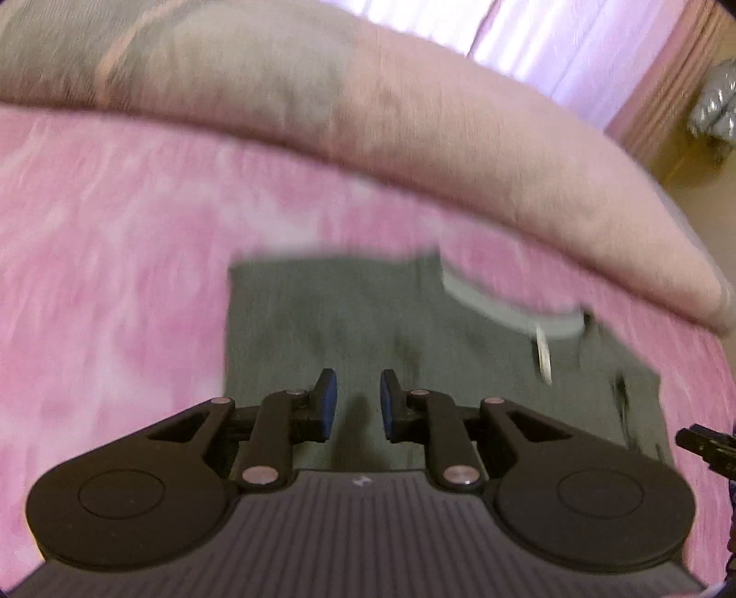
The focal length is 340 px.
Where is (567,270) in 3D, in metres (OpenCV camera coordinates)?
(0.247, -0.030, 0.354)

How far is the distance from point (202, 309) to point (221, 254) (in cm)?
4.5

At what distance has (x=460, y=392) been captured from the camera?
205 millimetres

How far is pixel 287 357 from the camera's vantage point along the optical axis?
0.589ft

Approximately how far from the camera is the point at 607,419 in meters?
0.235

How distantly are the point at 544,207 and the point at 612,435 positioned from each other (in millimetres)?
249

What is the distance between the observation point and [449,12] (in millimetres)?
931

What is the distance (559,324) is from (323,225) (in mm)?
235

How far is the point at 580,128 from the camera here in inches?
21.85

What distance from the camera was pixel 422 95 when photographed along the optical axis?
0.964 ft

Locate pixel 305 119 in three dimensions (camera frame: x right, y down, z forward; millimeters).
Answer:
(-50, -158, 272)

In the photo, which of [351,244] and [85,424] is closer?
[85,424]

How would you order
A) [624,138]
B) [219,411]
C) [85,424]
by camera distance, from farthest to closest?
[624,138] > [85,424] > [219,411]

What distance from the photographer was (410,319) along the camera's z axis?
22.7 cm

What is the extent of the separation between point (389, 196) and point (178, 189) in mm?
188

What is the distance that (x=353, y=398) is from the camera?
0.583 feet

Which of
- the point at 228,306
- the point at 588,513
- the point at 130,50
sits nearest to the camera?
the point at 588,513

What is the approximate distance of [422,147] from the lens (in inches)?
11.54

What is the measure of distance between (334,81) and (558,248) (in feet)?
1.025

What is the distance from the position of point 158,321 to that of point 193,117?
21.6 centimetres

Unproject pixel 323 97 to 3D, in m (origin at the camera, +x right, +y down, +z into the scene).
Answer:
(-0.035, -0.178, 0.267)

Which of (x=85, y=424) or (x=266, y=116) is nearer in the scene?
(x=85, y=424)

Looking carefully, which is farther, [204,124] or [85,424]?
[204,124]
